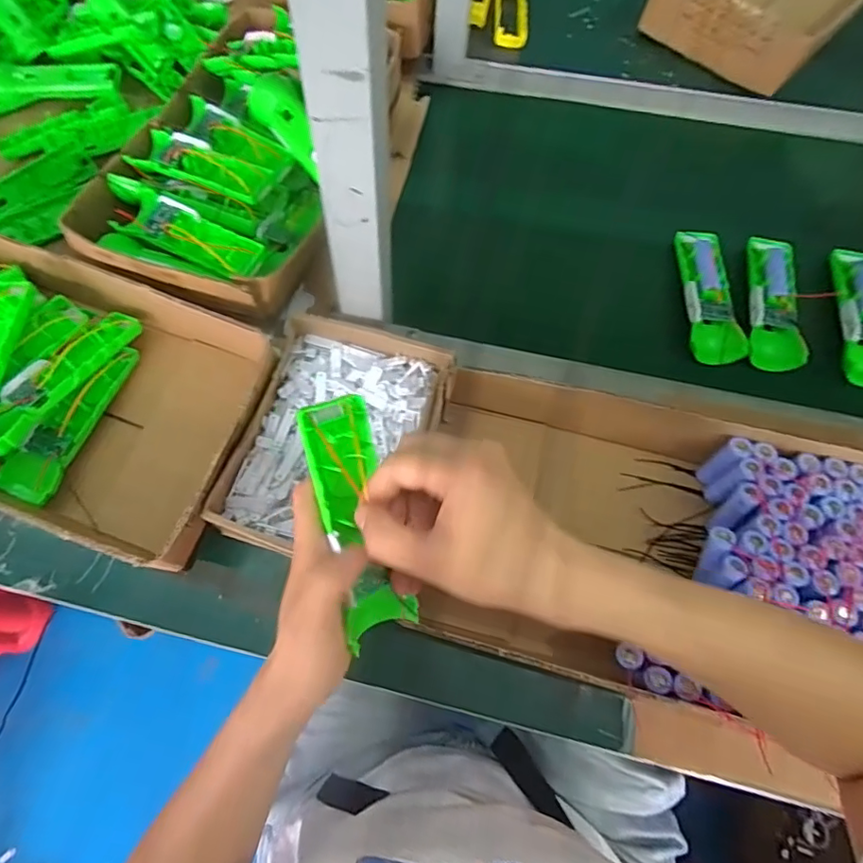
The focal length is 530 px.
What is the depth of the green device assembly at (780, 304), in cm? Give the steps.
Edge pixels: (776, 240), (779, 372)
Real size ≈ 13.9 cm
Apparent size = √((779 − 776)² + (372 − 240)²) = 132 px
Distance from the camera = focal length × real size ÷ apparent size = 530 × 13.9 ÷ 132 = 55.8 cm
